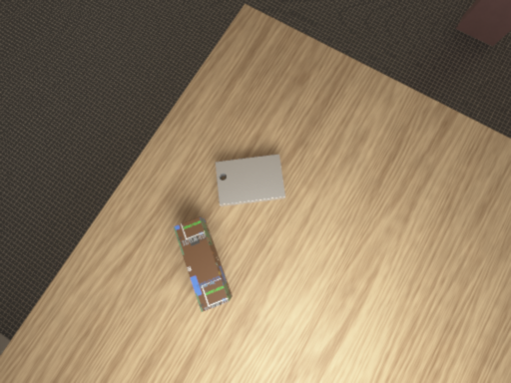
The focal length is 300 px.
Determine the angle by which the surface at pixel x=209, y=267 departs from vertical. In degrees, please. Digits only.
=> 90
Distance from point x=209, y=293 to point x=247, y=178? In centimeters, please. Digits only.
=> 29.6
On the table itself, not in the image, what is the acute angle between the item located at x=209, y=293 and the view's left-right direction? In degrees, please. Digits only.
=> 69
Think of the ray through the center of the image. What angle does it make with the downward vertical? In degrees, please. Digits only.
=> 11
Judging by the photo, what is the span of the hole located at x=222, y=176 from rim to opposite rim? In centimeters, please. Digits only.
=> 2.0
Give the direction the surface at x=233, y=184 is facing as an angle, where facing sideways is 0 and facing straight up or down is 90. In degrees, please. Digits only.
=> 90
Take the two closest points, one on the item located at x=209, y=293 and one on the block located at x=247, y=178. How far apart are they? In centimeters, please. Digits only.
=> 5.3
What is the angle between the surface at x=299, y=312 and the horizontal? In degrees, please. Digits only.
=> 0
